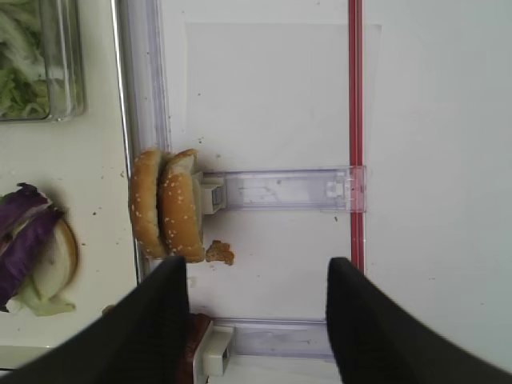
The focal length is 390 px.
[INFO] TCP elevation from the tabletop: 20.7 centimeters
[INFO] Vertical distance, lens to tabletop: 32.4 centimeters
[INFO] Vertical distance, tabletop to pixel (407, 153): 0.0 centimeters
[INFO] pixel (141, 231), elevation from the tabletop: 9.0 centimeters
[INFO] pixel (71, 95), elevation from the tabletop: 3.5 centimeters
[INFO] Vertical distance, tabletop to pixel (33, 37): 2.7 centimeters
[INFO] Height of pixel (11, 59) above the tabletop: 2.4 centimeters
